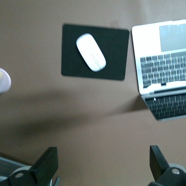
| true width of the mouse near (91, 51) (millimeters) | 58 |
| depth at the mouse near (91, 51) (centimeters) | 47 |
